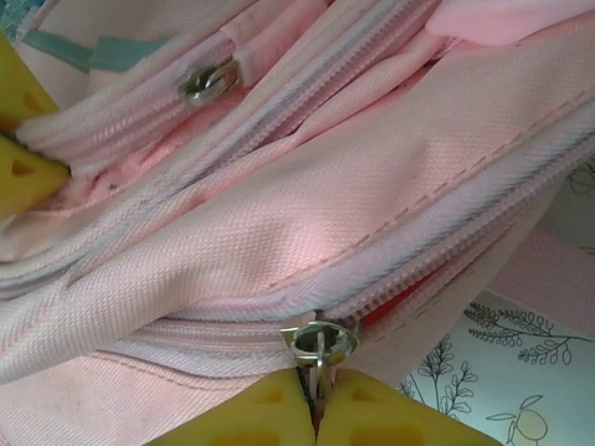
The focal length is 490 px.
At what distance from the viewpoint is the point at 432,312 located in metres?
0.110

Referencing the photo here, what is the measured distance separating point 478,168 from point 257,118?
0.044m

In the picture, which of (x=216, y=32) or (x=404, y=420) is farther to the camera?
(x=216, y=32)

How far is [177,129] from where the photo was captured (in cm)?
11.8

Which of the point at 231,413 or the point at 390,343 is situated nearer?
the point at 231,413

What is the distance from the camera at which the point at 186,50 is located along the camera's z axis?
0.112 meters

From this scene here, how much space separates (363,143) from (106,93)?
61 mm

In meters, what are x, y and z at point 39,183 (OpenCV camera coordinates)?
(-0.064, -0.010, 0.120)

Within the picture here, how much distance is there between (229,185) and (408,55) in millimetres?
48

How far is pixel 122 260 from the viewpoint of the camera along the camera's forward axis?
0.091m

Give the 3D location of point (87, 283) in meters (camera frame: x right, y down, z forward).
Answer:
(-0.039, 0.011, 0.091)

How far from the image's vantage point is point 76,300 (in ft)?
0.298

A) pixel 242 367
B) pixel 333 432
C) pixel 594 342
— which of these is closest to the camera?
pixel 333 432

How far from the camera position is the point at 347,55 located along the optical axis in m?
0.101

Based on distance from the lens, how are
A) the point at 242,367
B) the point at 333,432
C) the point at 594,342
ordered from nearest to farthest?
1. the point at 333,432
2. the point at 242,367
3. the point at 594,342

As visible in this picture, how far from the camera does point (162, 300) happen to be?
9.0cm

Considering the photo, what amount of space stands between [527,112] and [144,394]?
100 mm

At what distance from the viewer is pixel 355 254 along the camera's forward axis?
0.083m

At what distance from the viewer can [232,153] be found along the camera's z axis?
9.9 centimetres

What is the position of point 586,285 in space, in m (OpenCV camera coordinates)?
(0.101, 0.022, 0.165)

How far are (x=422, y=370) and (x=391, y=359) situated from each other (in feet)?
0.246

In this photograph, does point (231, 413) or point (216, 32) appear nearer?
point (231, 413)
